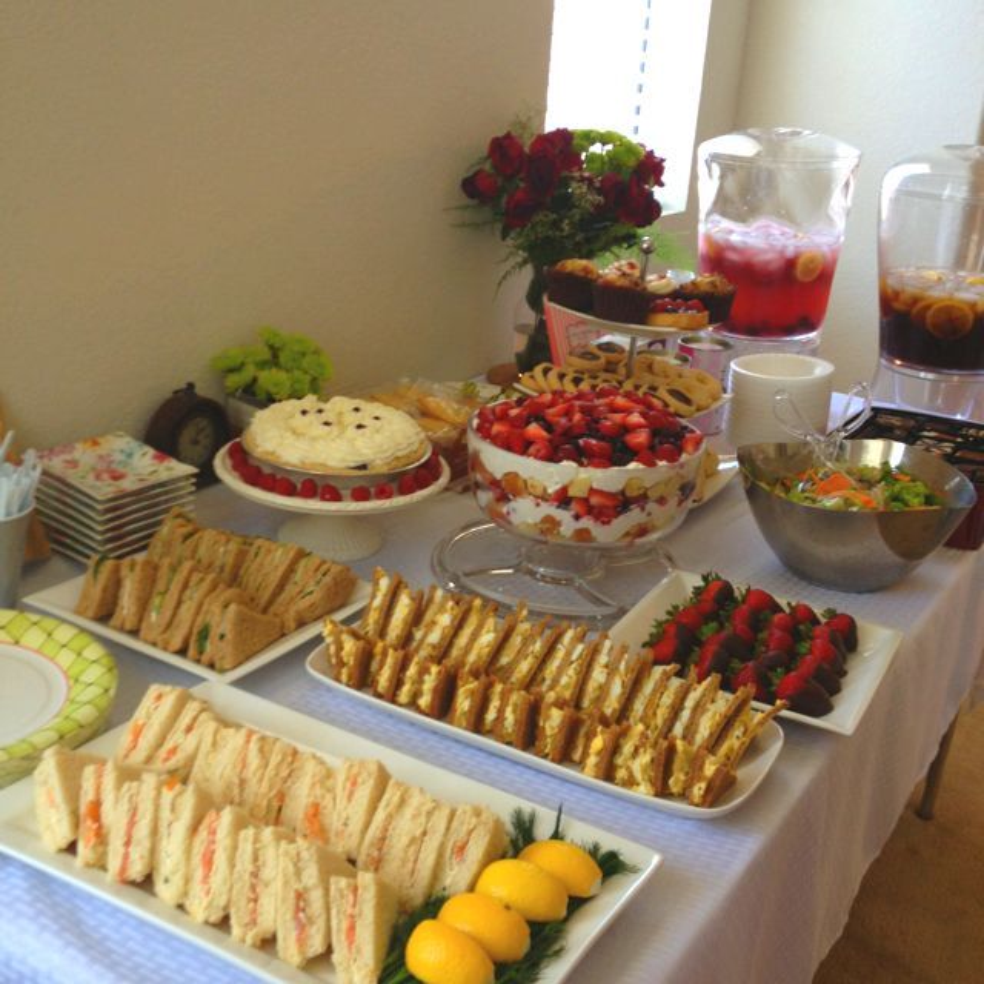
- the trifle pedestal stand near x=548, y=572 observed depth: 6.2 ft
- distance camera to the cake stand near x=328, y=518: 6.2 ft
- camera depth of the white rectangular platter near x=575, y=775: 5.0 ft
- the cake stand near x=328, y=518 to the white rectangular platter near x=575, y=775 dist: 1.6 ft
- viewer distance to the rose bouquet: 7.6 ft
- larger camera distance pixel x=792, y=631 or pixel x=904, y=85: pixel x=904, y=85
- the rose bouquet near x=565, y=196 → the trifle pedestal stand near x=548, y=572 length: 2.1 ft
